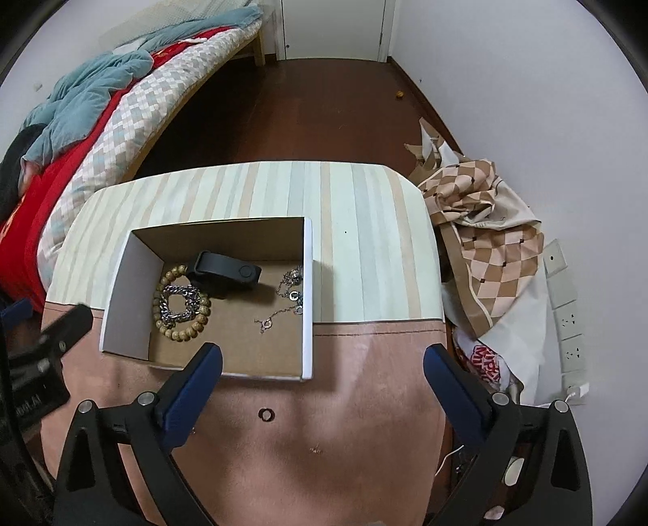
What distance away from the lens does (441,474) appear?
481mm

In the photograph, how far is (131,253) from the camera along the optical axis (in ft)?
0.623

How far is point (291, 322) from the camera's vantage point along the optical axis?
0.749 ft

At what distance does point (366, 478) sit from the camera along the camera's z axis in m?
0.169

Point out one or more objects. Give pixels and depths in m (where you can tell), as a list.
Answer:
- checked cloth [482, 243]: 0.565 m
- thin silver necklace [290, 297]
- silver chain bracelet [180, 304]
- crumpled white bag [492, 366]: 0.441 m
- black strap-like band [227, 275]
- small dark ring [266, 414]

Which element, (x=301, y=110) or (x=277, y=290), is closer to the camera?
(x=277, y=290)

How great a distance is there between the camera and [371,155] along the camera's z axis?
0.970 metres

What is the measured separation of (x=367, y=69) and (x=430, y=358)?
83.60 inches

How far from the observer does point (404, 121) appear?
110.4 centimetres

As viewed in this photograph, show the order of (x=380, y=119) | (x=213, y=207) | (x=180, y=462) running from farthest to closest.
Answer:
(x=380, y=119)
(x=213, y=207)
(x=180, y=462)

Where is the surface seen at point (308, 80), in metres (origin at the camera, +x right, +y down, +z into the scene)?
(-0.089, -1.302, 1.299)

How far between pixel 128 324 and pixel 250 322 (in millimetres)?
125

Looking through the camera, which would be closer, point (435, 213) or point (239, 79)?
point (435, 213)

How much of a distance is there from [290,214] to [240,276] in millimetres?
111

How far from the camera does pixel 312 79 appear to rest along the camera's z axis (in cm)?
130.7

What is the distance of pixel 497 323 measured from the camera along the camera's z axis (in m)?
0.505

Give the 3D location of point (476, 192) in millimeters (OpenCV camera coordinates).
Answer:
(395, -211, 525)

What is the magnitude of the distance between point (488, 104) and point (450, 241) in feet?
2.175
